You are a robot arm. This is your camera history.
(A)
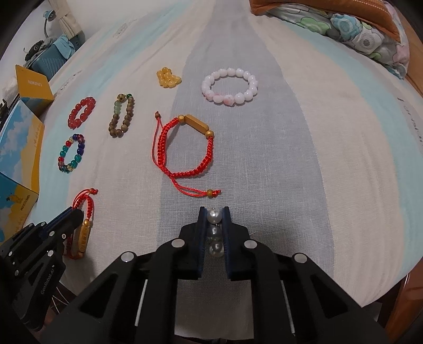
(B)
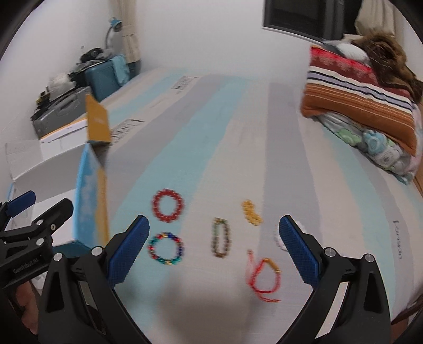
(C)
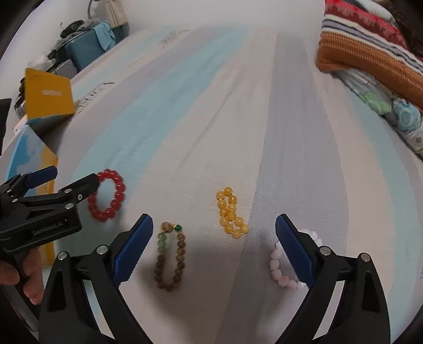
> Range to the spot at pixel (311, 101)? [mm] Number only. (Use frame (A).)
164
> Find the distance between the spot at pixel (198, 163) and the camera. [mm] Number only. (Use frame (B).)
422
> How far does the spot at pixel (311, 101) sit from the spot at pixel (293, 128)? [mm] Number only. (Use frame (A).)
62
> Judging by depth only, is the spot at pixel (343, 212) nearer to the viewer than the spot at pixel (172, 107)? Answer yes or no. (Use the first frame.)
yes
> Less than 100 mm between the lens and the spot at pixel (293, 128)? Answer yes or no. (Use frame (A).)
no
